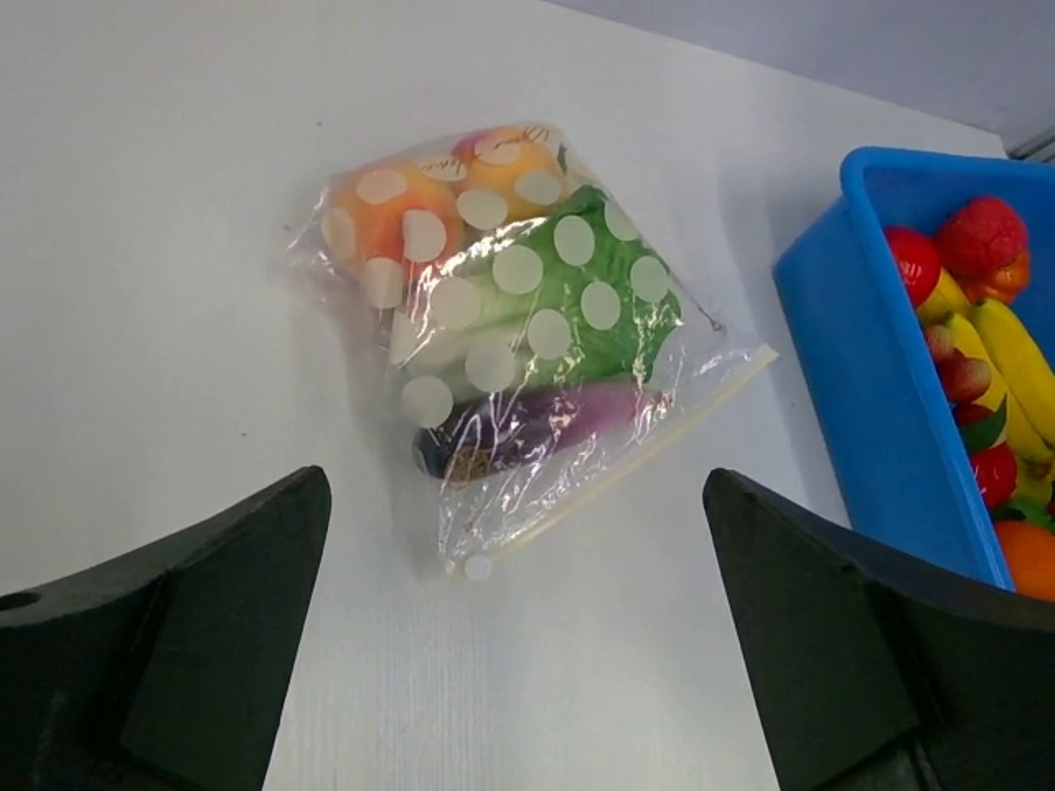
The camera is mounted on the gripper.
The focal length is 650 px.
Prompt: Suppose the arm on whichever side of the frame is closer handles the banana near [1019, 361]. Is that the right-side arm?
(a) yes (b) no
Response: (a)

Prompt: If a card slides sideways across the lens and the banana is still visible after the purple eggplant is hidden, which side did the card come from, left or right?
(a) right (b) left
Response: (b)

